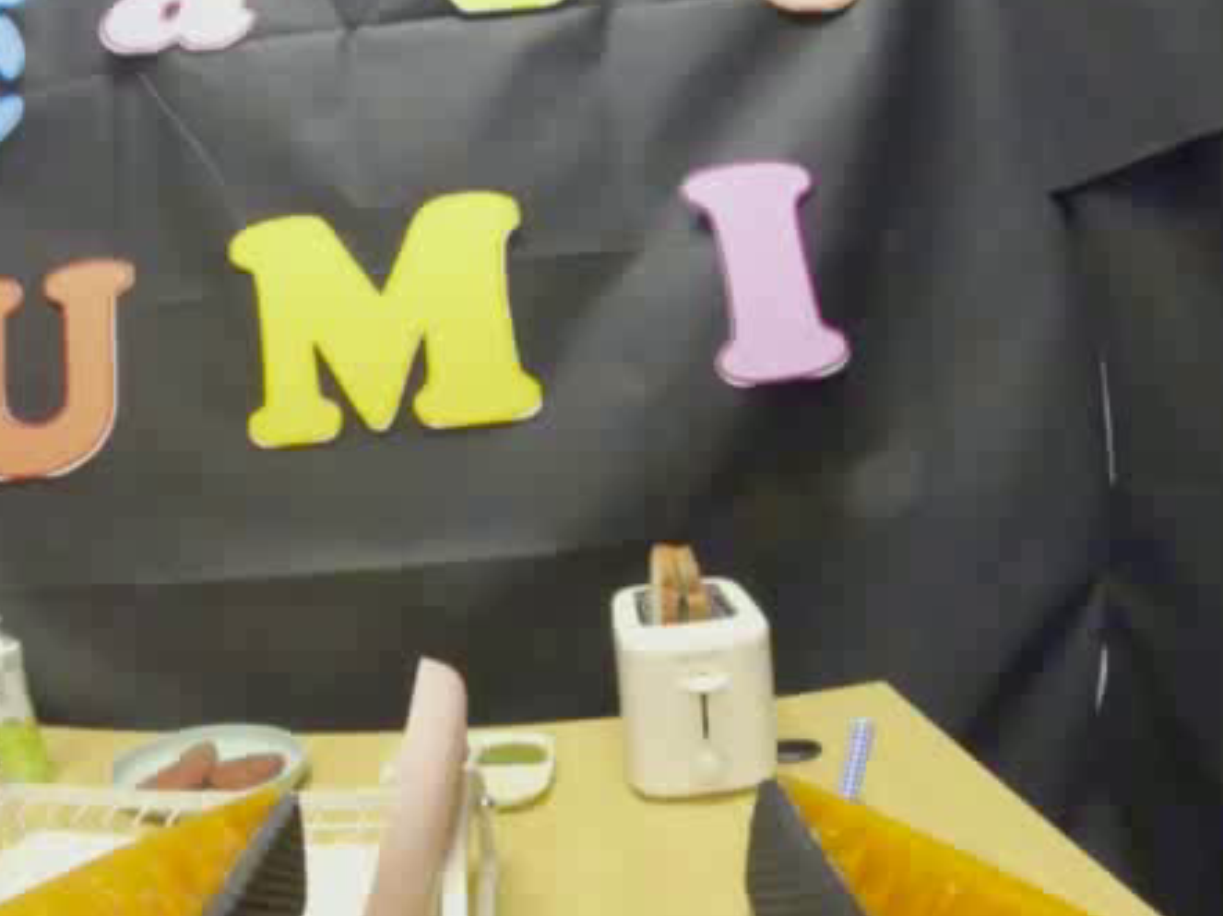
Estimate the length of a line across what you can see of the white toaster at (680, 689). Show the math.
True span ≈ 12.2 cm
Edge pixels: (620, 696), (769, 679)
Span in the image = sqrt((769 - 620)^2 + (696 - 679)^2) = 150 px
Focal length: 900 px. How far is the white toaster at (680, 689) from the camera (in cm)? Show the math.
Depth = focal length * true span / span in the image = 900 * 12.2 / 150 = 73.2 cm
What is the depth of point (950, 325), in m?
1.019
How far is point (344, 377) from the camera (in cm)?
102.2
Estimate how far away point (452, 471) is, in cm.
102.3
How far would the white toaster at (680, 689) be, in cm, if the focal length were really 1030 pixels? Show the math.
Depth = focal length * true span / span in the image = 1030 * 12.2 / 150 = 83.8 cm
